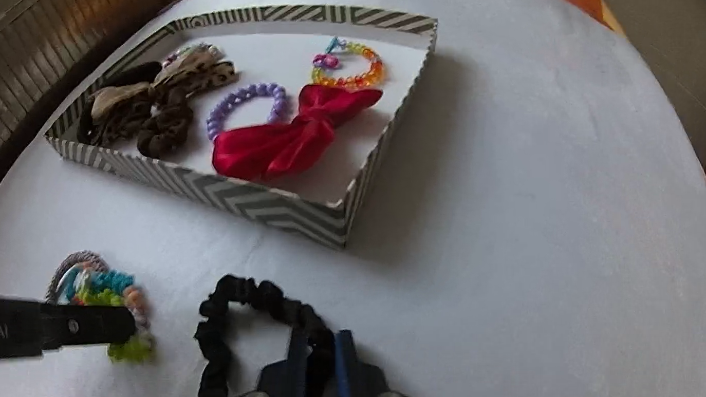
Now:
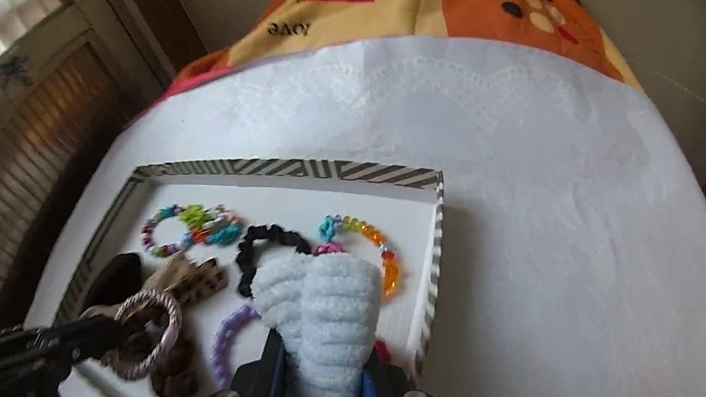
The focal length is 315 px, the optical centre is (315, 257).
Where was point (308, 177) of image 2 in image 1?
[326, 22]
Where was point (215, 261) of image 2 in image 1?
[231, 63]
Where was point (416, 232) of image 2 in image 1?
[409, 62]
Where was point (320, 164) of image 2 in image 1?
[338, 9]
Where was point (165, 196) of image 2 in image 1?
[192, 43]
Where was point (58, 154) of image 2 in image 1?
[92, 28]
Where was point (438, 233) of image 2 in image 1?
[429, 42]
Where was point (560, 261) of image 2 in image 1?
[541, 105]
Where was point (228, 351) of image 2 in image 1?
[225, 118]
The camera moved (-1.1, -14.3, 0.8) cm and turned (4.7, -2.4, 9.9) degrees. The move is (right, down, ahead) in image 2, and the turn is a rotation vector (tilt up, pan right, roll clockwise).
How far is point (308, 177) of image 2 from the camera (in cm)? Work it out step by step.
Same point in image 1: (326, 22)
Lens distortion: too large to triangulate
Depth by eye ~ 25.6 cm
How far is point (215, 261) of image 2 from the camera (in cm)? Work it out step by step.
Same point in image 1: (231, 63)
Lens distortion: too large to triangulate
Depth by eye ~ 24.6 cm
